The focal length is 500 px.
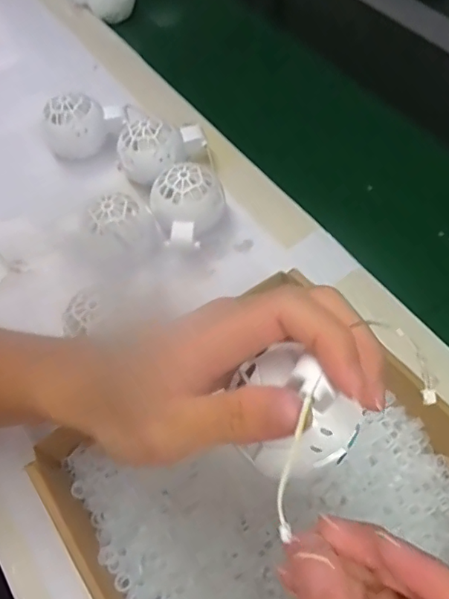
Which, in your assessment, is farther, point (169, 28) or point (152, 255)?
point (169, 28)

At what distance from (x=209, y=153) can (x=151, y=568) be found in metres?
0.349

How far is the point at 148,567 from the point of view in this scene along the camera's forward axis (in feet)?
0.914

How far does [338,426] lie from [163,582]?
0.150 meters

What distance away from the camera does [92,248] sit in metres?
0.412

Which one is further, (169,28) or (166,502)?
(169,28)

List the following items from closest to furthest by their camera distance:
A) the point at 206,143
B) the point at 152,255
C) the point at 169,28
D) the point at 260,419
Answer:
the point at 260,419 < the point at 152,255 < the point at 206,143 < the point at 169,28

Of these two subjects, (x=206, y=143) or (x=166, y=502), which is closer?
(x=166, y=502)

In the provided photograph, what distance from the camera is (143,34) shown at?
2.374 feet

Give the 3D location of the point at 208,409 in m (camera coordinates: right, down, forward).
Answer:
(-0.006, 0.041, 0.189)

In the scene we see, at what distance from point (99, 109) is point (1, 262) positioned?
0.173 meters

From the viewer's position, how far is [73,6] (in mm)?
633

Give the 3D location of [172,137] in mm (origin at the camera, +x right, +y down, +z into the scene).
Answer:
(-48, -149, 451)

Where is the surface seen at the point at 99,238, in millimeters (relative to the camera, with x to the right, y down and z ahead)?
(-101, -50, 407)

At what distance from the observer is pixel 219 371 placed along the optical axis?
196 mm

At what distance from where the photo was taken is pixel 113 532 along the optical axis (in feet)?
0.974

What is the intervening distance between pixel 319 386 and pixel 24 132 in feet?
2.302

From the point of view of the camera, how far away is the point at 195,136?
464mm

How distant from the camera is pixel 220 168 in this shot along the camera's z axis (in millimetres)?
479

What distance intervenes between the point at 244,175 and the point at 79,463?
28.7cm

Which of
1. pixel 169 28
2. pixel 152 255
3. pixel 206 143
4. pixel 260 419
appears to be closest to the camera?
pixel 260 419

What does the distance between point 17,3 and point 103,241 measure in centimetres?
50.2

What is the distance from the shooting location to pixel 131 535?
0.961 ft
